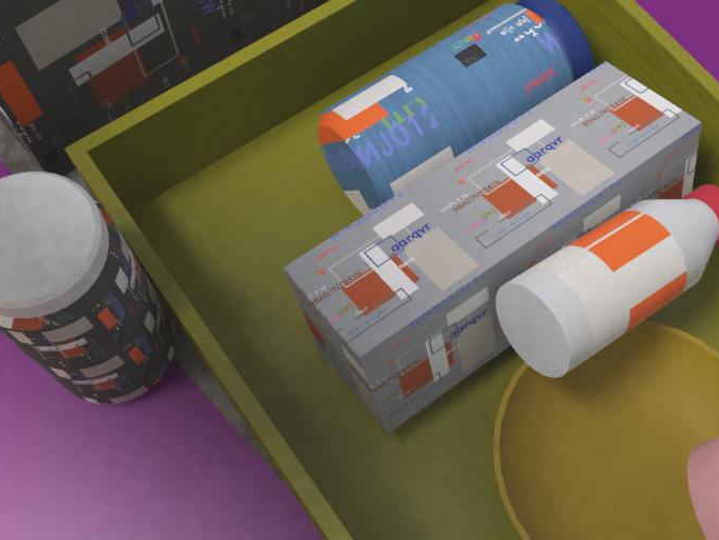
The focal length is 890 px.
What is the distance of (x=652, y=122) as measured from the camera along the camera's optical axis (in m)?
0.442

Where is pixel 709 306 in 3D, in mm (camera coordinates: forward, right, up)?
(492, 197, -21)

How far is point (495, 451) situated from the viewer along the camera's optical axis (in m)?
0.431

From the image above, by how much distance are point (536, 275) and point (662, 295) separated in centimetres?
6.4

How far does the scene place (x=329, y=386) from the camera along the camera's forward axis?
1.566ft

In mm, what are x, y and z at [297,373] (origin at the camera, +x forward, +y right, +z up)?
(480, -33, -56)

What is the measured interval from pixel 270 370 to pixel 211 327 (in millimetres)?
41

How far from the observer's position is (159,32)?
49.6 cm

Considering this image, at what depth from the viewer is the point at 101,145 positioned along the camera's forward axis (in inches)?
17.95

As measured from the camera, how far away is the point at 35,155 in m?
0.503

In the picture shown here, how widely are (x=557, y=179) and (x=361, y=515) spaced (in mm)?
195

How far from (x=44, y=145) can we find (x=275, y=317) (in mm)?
160

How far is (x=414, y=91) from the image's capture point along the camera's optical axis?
0.463 meters

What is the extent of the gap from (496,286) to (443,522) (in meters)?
0.125

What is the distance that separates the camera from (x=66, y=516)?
45.8 cm

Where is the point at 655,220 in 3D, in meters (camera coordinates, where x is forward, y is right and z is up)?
(0.414, 0.140, 0.023)

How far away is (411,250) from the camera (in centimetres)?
42.2
